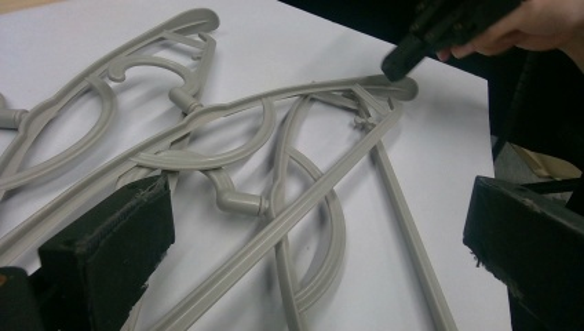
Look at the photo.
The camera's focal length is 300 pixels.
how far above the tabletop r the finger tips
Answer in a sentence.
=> The tips are 8.0 centimetres up.
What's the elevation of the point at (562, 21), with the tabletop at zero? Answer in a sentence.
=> It's 11.4 centimetres up.
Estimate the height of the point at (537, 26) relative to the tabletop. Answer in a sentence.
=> Its height is 10.7 centimetres.
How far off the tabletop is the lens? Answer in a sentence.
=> It's 16.1 centimetres up.
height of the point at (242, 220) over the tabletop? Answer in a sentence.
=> Its height is 0.0 centimetres.
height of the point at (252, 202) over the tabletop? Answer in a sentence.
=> It's 2.2 centimetres up.
